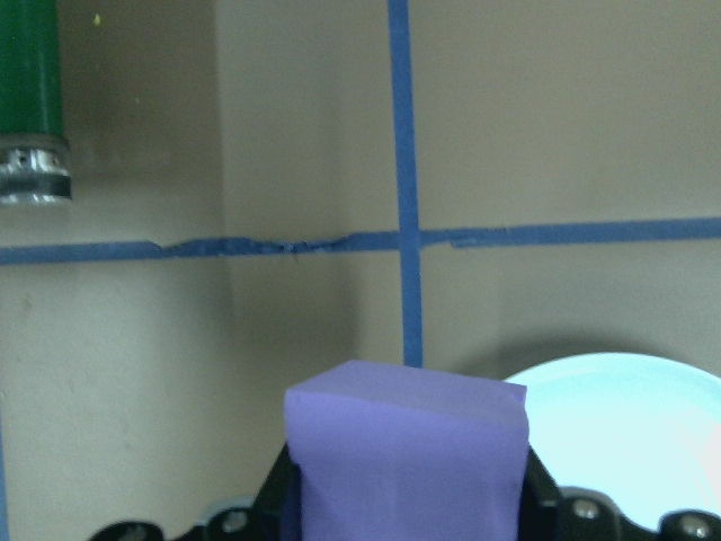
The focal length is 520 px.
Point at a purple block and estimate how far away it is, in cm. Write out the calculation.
Position in the image: (407, 453)
Endpoints: (290, 450), (527, 450)
Apparent size = 527 - 290 = 237 px
Real size ~ 6.1 cm
Distance from the camera = focal length * real size / apparent size = 520 * 6.1 / 237 = 13.4 cm
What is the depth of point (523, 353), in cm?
27.4
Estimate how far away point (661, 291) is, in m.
0.265
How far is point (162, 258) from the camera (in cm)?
28.4
